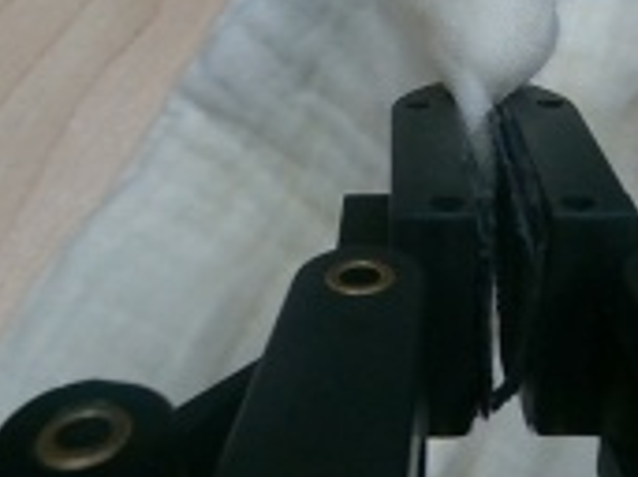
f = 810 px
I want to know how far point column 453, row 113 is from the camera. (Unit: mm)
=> 100 millimeters
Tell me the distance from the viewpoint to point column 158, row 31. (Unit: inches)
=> 7.0 inches
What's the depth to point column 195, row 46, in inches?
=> 6.9 inches
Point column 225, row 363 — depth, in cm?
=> 15.0 centimeters
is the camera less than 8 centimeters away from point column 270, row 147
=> no
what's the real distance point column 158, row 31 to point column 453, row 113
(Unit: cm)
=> 9.7 centimeters
